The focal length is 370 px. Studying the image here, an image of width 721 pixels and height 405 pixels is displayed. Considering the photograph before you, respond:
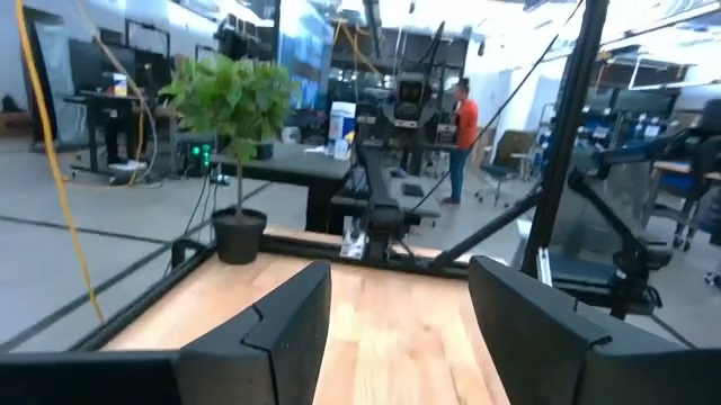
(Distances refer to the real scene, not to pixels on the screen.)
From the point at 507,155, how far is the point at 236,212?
17.768 ft

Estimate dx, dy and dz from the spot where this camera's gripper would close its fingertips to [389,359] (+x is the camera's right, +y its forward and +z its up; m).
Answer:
(0.029, 0.445, -0.215)

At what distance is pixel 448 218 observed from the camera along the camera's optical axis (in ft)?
14.068

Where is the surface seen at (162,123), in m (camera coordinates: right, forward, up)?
(-2.582, 4.663, 1.072)

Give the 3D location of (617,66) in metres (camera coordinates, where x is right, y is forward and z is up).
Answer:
(3.499, 4.961, 1.919)

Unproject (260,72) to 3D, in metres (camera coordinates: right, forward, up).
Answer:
(-0.183, 0.649, 0.239)

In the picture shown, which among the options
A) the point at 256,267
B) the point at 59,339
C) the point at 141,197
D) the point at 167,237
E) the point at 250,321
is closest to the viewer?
the point at 250,321

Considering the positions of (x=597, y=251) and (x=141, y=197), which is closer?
(x=597, y=251)

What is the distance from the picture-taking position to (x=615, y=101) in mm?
5015

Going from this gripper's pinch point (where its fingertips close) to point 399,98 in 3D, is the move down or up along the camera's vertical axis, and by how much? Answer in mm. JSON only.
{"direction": "up", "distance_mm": 206}

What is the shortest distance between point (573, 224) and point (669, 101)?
424.6cm

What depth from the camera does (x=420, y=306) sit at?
719 mm

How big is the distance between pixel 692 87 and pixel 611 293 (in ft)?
18.211

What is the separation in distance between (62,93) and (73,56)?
1.918 feet

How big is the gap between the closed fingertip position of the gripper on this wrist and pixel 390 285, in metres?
0.697

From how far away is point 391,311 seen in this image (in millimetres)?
687

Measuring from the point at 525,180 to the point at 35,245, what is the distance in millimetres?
5734

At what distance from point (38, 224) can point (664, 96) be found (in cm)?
706.9

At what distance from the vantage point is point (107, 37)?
14.488 feet

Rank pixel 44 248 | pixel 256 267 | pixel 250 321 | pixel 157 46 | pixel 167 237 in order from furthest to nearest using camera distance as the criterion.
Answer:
1. pixel 157 46
2. pixel 167 237
3. pixel 44 248
4. pixel 256 267
5. pixel 250 321

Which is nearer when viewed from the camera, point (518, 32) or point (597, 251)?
point (597, 251)

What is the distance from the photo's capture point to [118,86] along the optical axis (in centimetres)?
437.5

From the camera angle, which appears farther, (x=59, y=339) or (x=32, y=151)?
(x=32, y=151)

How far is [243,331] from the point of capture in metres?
0.064

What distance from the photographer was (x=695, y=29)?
4631mm

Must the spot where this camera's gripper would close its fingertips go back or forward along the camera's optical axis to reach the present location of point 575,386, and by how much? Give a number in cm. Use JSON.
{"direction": "back", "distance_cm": 4.8}

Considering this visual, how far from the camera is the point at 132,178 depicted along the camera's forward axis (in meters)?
4.384
